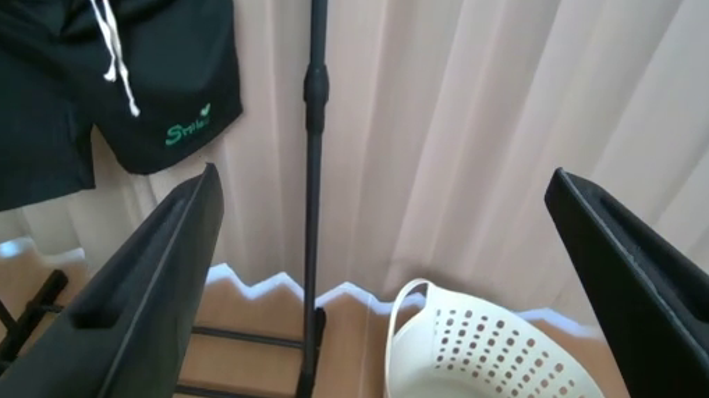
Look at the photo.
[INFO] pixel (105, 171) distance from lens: 1051mm.
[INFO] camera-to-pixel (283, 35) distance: 821mm.
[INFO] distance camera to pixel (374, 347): 1206mm.
